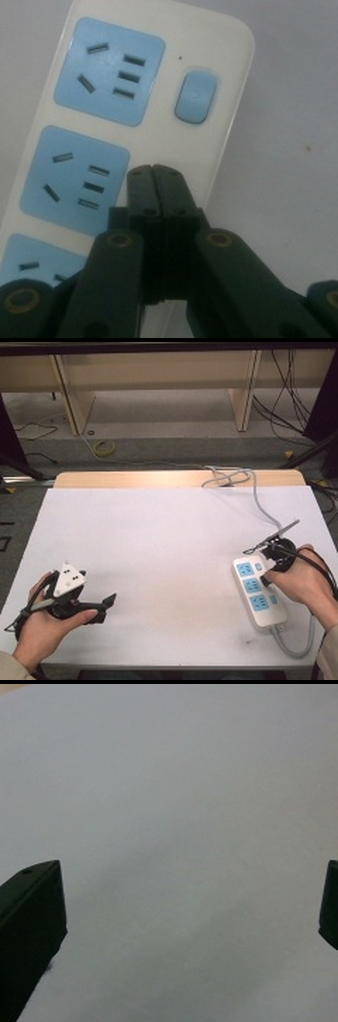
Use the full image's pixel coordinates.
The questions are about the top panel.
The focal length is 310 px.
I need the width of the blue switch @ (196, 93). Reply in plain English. Approximately 0.011 metres.
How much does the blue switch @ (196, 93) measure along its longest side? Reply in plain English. I'd guess 0.018 metres.
